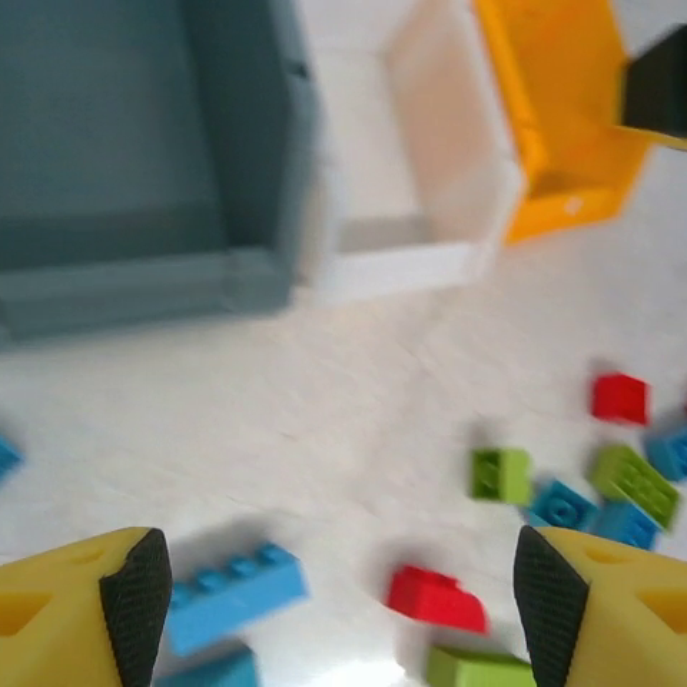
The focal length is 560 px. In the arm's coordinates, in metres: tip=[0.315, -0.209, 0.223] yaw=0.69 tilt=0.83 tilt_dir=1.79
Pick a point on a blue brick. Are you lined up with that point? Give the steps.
Blue brick: pixel (223, 600)
Where the gripper would land, going straight down: (153, 517)
Gap right in the picture ≈ 0.027 m
Gap up in the picture ≈ -0.034 m
Picture right, in the arm's axes = (cos(yaw), sin(yaw)) = (cos(0.69), sin(0.69)) = (0.771, 0.637)
Picture up, in the arm's axes = (-sin(yaw), cos(yaw)) = (-0.637, 0.771)
Move = gap right × picture right + gap up × picture up = 0.027 × (0.771, 0.637) + (-0.034) × (-0.637, 0.771) = (0.042, -0.009) m
New position = tip + move = (0.315, -0.209) + (0.042, -0.009) = (0.357, -0.218) m
Distance to move = √(0.042² + (-0.009)²) = 0.043 m
Lined up (within 0.02 m)? 0.043 ≥ 0.02, so no
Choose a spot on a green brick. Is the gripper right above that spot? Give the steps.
Green brick: pixel (624, 475)
Where the gripper would land, going straight down: (153, 517)
Gap right in the picture ≈ 0.299 m
Gap up in the picture ≈ 0.020 m
Picture right, in the arm's axes = (cos(yaw), sin(yaw)) = (cos(0.69), sin(0.69)) = (0.771, 0.637)
Picture up, in the arm's axes = (-sin(yaw), cos(yaw)) = (-0.637, 0.771)
Move = gap right × picture right + gap up × picture up = 0.299 × (0.771, 0.637) + 0.020 × (-0.637, 0.771) = (0.218, 0.206) m
New position = tip + move = (0.315, -0.209) + (0.218, 0.206) = (0.533, -0.003) m
Distance to move = √(0.218² + 0.206²) = 0.300 m
Lined up (within 0.02 m)? 0.300 ≥ 0.02, so no
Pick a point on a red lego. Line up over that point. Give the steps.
Red lego: pixel (424, 594)
Where the gripper would land, going straight down: (153, 517)
Gap right in the picture ≈ 0.132 m
Gap up in the picture ≈ -0.040 m
Picture right, in the arm's axes = (cos(yaw), sin(yaw)) = (cos(0.69), sin(0.69)) = (0.771, 0.637)
Picture up, in the arm's axes = (-sin(yaw), cos(yaw)) = (-0.637, 0.771)
Move = gap right × picture right + gap up × picture up = 0.132 × (0.771, 0.637) + (-0.040) × (-0.637, 0.771) = (0.127, 0.053) m
New position = tip + move = (0.315, -0.209) + (0.127, 0.053) = (0.442, -0.156) m
Distance to move = √(0.127² + 0.053²) = 0.138 m
Lined up before moving (within 0.02 m)? 0.138 ≥ 0.02, so no
